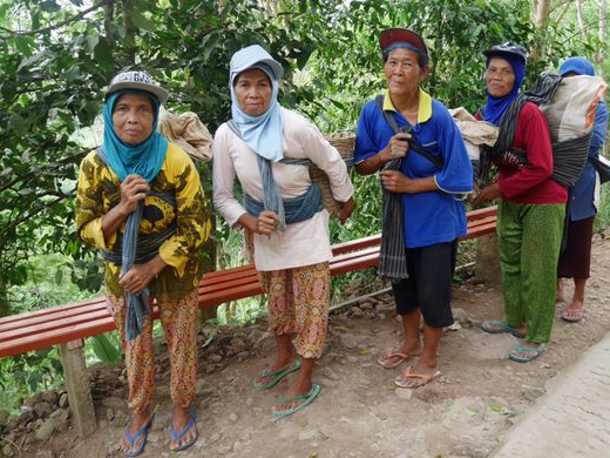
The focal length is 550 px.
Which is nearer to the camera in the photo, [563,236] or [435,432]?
[435,432]

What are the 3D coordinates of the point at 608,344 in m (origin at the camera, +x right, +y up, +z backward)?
(1.92, -0.73, -3.39)

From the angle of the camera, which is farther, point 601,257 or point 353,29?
point 601,257

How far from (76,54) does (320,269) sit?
1.61 meters

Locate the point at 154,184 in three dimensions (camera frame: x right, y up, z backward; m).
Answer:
(-0.66, 0.19, -2.48)

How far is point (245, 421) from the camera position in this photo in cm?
297

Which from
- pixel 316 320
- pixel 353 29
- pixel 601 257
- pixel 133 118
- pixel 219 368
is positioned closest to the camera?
pixel 133 118

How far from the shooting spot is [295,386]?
3046 millimetres

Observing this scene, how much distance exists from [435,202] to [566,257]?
1542 millimetres

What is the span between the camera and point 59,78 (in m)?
2.82

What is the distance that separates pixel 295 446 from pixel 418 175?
1.50 m

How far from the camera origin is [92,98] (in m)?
2.81

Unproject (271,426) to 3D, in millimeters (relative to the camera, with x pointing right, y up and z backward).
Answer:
(-171, -1026, -2881)

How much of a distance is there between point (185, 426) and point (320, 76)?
127 inches

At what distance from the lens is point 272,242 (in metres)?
2.83

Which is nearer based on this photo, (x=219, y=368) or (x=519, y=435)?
(x=519, y=435)

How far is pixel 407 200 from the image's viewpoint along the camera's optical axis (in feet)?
9.57

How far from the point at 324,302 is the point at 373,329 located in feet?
3.64

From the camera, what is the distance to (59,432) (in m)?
3.11

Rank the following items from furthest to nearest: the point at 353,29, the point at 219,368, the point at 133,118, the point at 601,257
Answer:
the point at 601,257 → the point at 353,29 → the point at 219,368 → the point at 133,118

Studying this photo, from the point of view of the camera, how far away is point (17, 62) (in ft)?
9.46

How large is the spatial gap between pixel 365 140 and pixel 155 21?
1.30m

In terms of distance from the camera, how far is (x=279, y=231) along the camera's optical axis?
2.79 metres
